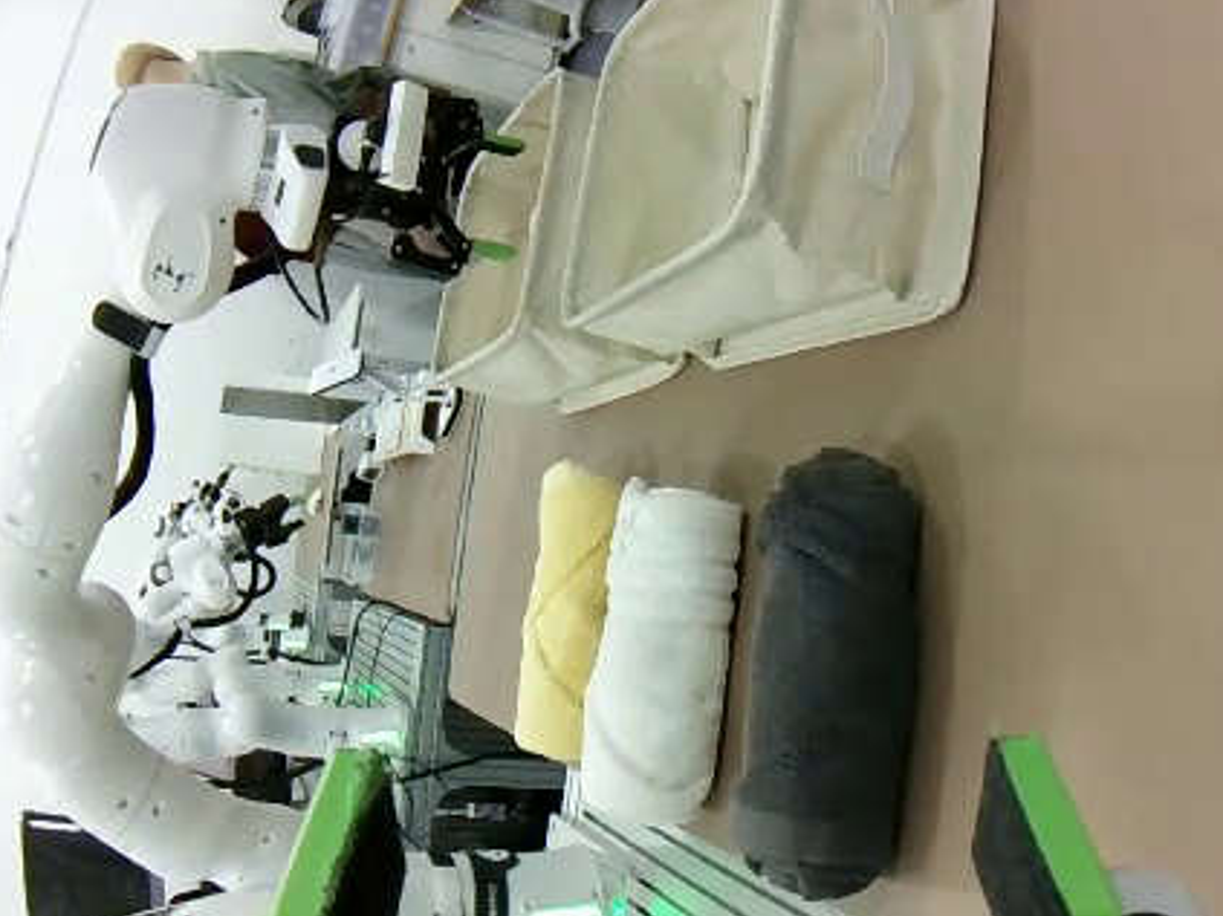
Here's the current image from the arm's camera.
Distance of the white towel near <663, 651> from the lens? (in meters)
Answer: It's about 0.626 m away.
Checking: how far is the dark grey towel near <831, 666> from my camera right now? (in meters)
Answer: Around 0.467 m.
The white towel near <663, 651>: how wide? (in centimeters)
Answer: 7.8 cm
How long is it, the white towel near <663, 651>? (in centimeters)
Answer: Estimated 20.7 cm.
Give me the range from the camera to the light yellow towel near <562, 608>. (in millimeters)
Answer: I'd estimate 774 mm.
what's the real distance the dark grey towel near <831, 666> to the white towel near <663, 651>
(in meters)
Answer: That's roughly 0.180 m.
